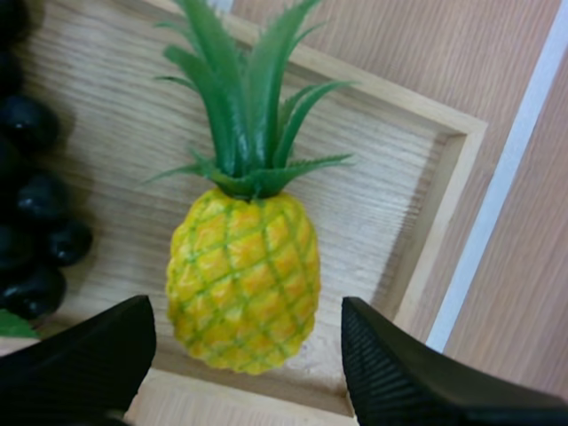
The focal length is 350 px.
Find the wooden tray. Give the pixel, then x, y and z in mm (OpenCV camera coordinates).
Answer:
[444,223], at (72, 3, 157)

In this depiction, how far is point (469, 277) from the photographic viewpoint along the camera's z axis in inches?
7.46

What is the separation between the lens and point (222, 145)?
10.7 centimetres

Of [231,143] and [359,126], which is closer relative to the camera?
[231,143]

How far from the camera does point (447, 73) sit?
16.9 cm

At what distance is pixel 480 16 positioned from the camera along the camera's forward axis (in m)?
0.167

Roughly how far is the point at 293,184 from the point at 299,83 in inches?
1.77

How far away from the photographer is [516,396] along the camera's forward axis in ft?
0.184

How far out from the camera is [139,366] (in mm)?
106

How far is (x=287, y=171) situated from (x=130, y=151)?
8.4 cm

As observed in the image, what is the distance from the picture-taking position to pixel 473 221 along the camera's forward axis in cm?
18.4

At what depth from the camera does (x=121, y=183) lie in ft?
0.504

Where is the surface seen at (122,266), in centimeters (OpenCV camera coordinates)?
(-7.7, 2.3, 16.0)

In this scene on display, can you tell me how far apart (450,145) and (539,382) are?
0.161 m

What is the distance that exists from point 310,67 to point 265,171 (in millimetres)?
60

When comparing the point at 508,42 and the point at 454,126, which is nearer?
the point at 454,126

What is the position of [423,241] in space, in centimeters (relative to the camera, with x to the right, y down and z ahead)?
(6.4, 1.2, 16.0)

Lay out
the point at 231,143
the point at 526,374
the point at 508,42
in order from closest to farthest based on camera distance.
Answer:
the point at 231,143 < the point at 508,42 < the point at 526,374
